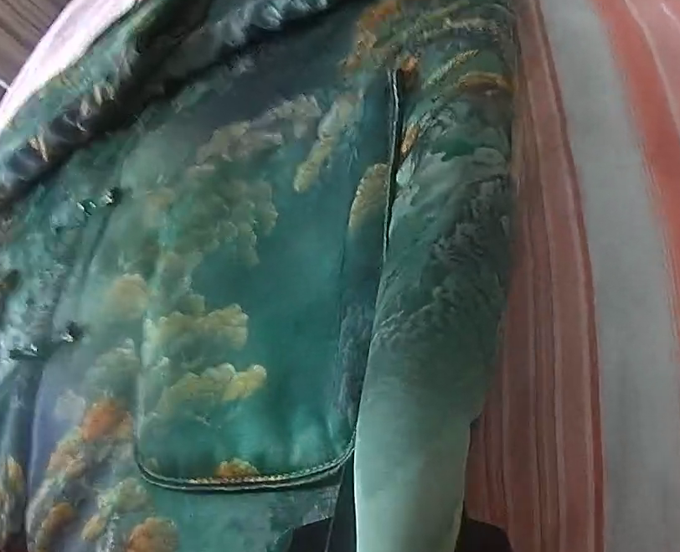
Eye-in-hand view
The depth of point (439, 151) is 168 millimetres.
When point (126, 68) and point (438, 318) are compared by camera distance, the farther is point (126, 68).
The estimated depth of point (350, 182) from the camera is 188 millimetres.
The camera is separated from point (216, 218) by 221 millimetres.
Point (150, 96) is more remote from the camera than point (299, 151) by 142 millimetres.
